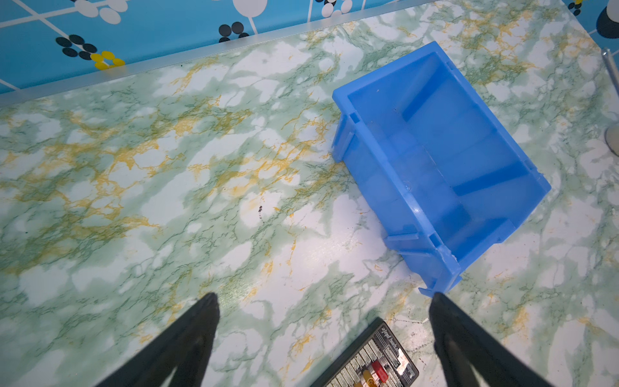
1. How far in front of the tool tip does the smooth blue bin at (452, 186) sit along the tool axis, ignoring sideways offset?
roughly 0.236 m
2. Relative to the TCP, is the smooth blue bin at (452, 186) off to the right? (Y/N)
Y
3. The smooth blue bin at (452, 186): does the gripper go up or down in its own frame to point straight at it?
down
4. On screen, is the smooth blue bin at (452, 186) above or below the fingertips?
above
